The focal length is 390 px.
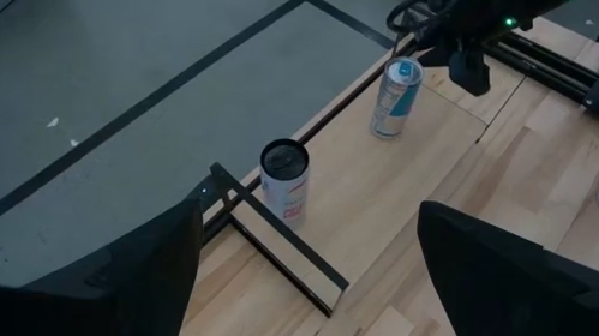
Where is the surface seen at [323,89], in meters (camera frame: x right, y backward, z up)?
(0.112, -1.842, 0.375)

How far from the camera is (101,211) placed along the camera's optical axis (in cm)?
150.2

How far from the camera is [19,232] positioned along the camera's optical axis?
1.451 m

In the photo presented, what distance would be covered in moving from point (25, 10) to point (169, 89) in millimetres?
1094

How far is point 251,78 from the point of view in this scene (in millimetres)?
1870

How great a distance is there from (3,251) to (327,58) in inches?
63.51

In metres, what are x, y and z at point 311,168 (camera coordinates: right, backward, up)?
(0.018, -0.608, 0.000)

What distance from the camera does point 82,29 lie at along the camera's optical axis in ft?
6.632

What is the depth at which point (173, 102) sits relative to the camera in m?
1.786

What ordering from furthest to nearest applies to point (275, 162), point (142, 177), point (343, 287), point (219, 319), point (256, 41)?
point (256, 41)
point (142, 177)
point (219, 319)
point (275, 162)
point (343, 287)

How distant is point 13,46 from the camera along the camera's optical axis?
1.947 metres

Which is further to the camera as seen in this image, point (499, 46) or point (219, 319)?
point (499, 46)

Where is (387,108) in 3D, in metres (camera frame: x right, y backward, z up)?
(0.128, -0.574, 0.088)

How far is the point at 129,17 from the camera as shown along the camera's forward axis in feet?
6.832

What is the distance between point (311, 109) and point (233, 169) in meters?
0.458

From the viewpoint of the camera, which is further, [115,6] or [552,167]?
[115,6]

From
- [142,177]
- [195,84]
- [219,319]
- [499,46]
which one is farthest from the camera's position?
[195,84]

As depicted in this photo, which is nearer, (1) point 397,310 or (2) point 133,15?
(1) point 397,310

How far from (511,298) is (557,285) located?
0.036ft

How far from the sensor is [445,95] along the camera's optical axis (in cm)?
74.7

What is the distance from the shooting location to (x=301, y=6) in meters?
2.163

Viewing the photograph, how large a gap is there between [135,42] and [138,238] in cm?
218.9

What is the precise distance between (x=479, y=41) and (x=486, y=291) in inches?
17.94
